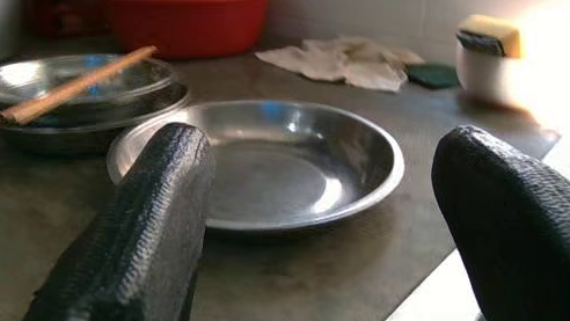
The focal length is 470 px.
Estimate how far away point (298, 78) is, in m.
0.597
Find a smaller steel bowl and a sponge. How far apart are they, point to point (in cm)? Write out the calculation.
Smaller steel bowl: at (41, 140), depth ≈ 33.6 cm
Sponge: at (483, 34), depth ≈ 47.7 cm
Offset in the image plane ≈ 38.8 cm
Depth offset = 47.7 - 33.6 = 14.1 cm
Straight-line distance = √(offset in the image plane² + depth offset²) = √(38.8² + 14.1²) = 41.3 cm
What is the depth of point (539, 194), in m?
0.070
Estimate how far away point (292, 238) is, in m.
0.266
